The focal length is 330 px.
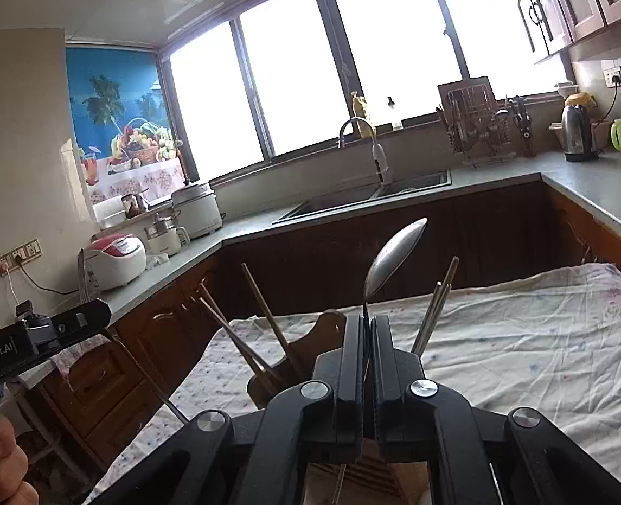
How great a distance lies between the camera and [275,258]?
59.41 inches

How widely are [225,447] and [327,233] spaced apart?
130.9cm

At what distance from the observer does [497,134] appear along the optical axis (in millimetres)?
1294

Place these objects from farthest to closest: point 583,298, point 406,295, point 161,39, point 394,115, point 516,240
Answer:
point 161,39 > point 394,115 > point 406,295 > point 516,240 > point 583,298

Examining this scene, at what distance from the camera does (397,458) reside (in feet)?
0.224

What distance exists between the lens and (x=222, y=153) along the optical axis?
2302 millimetres

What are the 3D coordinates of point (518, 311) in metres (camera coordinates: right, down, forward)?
(0.315, 0.096, 0.437)

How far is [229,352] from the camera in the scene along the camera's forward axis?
0.637 meters

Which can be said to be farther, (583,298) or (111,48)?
(111,48)

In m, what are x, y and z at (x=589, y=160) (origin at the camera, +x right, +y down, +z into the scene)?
(1.037, -0.342, 0.895)

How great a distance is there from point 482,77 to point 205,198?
164.4cm

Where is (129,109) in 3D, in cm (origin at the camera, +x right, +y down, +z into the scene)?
(-126.8, -93.1, 187.8)

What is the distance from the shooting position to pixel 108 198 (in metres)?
1.719

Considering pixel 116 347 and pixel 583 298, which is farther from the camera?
pixel 116 347

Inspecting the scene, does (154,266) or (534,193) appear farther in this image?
(154,266)

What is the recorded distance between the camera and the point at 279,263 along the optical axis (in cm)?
151.2

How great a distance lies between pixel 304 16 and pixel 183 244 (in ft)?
5.210

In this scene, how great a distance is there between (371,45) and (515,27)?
878 mm

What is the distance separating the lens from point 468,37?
1453mm

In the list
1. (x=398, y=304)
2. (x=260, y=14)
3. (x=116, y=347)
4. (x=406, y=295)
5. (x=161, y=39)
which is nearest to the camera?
(x=398, y=304)

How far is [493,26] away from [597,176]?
4.139ft

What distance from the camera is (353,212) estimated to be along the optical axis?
128.9 centimetres

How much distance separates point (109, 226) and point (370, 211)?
4.489 ft
